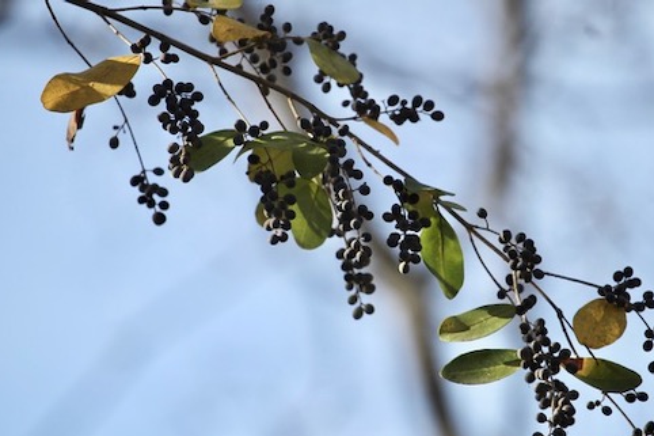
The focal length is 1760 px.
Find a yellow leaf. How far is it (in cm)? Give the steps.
Position in the image: (90, 84)
Opposite edges: (41, 102), (139, 64)
Span in pixels = sqrt((139 - 41)**2 + (102 - 64)**2) = 105 px
Physical span ~ 5.3 cm
Distance from the camera = focal length * physical span / span in pixels = 1760 * 5.3 / 105 = 88.8 cm
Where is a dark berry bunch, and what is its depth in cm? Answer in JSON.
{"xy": [547, 389], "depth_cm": 88.3}
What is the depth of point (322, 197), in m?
0.965
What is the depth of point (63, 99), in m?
0.883
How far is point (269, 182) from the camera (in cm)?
89.5
